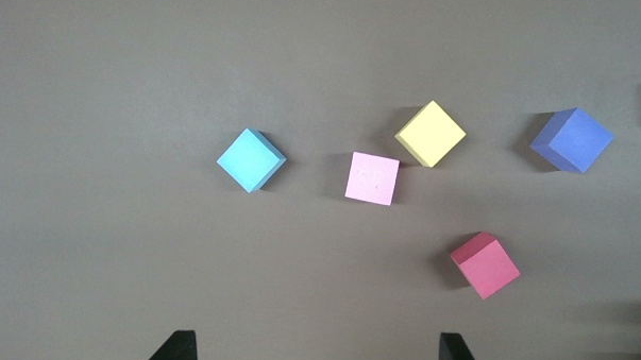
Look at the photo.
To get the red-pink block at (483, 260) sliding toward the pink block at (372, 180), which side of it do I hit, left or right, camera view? right
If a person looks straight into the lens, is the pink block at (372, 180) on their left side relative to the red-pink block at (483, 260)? no
